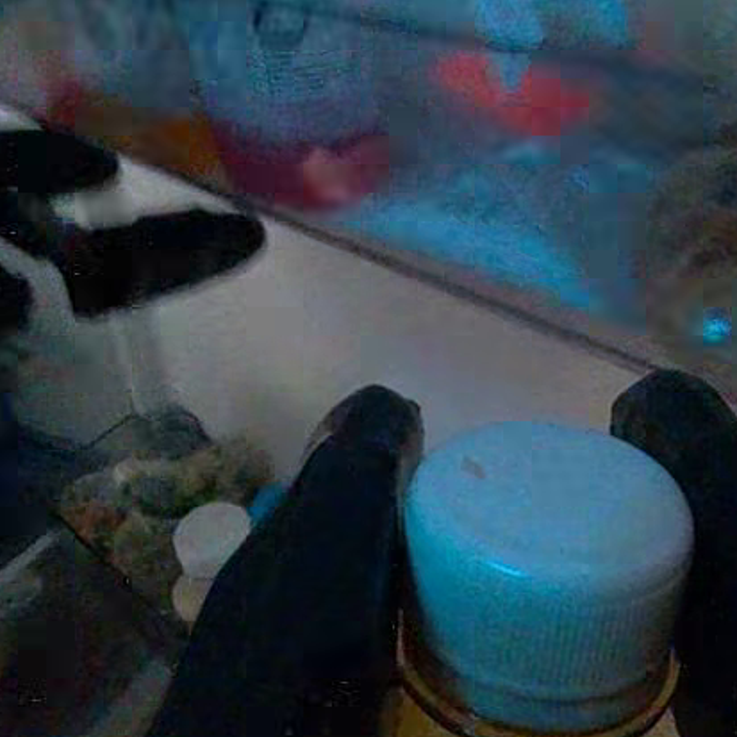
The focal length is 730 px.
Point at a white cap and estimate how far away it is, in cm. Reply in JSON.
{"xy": [552, 534], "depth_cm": 6.3}
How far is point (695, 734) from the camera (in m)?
0.07
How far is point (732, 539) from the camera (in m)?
0.07
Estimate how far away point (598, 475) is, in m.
0.07
